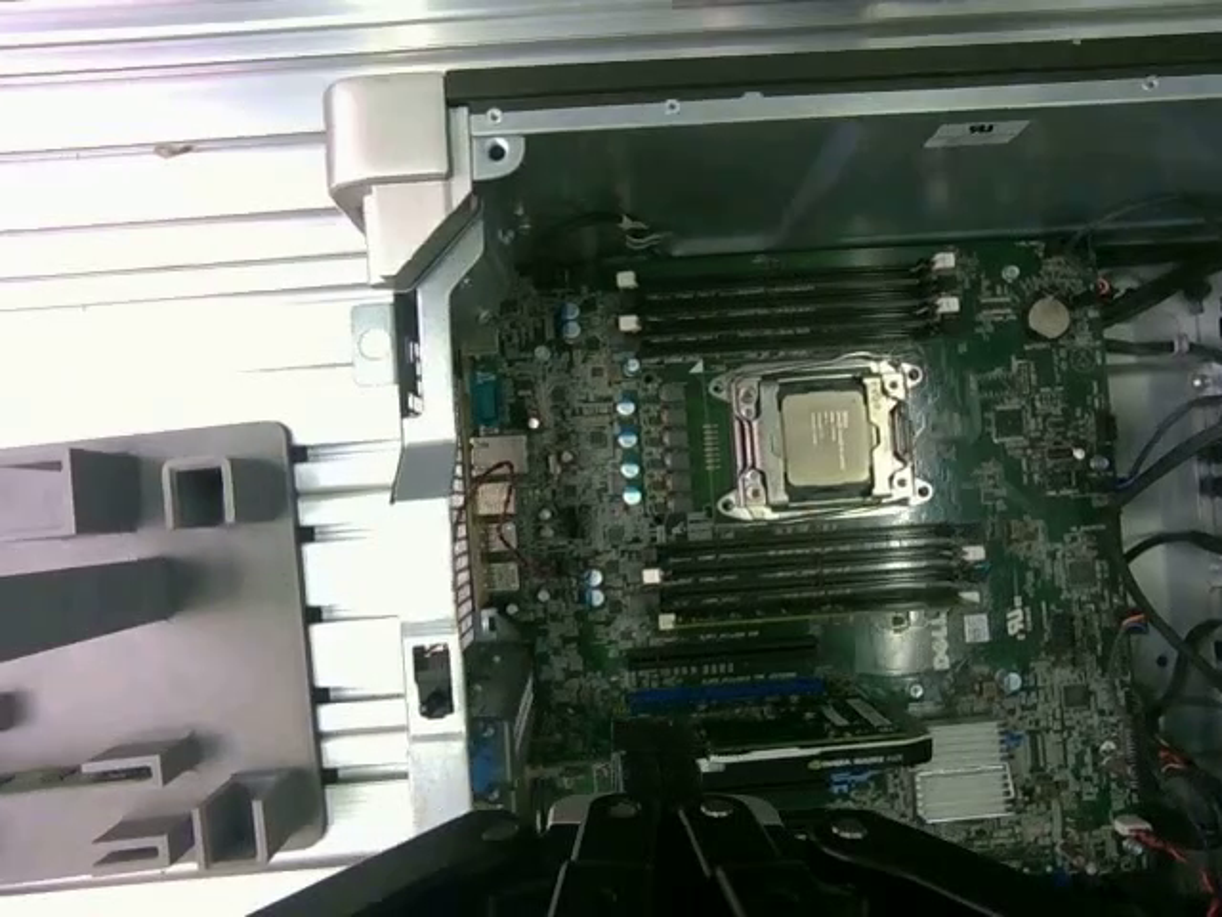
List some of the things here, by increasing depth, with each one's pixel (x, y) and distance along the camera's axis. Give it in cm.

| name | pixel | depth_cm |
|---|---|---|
| black cable | [550, 235] | 31.8 |
| black cable | [1184, 451] | 32.4 |
| black cable | [1182, 648] | 35.2 |
| silver CPU processor | [827, 438] | 35.3 |
| green computer motherboard | [839, 516] | 35.7 |
| black cable | [1175, 686] | 35.8 |
| black cable | [1205, 541] | 36.3 |
| black cable | [1184, 277] | 37.1 |
| black cable | [1154, 348] | 37.7 |

